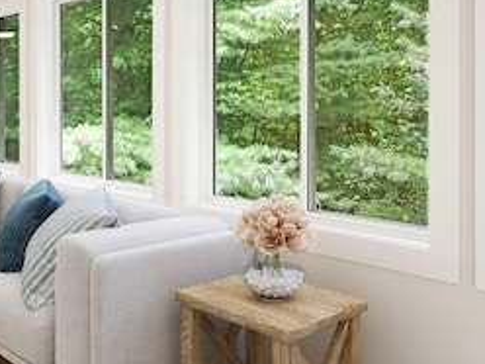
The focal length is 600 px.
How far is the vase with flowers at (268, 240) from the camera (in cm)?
227.9
